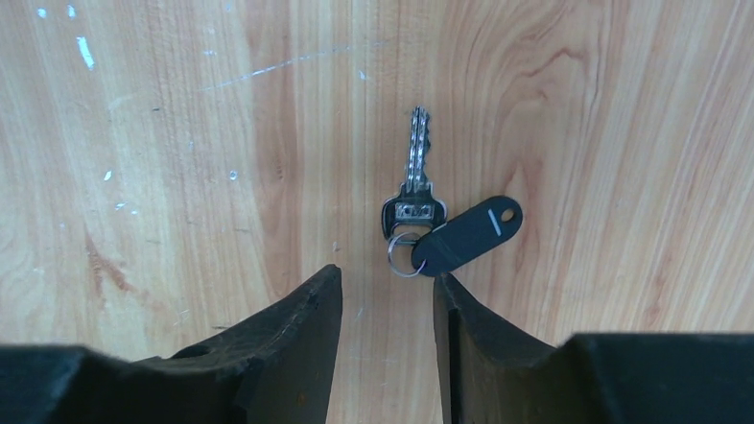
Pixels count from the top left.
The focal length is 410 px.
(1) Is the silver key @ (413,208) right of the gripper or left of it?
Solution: right
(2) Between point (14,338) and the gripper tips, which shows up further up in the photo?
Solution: the gripper tips
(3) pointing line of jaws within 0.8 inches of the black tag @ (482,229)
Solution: no
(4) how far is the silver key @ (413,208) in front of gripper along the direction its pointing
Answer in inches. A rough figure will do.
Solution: 1
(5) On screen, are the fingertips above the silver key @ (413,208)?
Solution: no
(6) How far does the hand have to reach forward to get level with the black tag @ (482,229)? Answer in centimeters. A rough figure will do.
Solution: 2
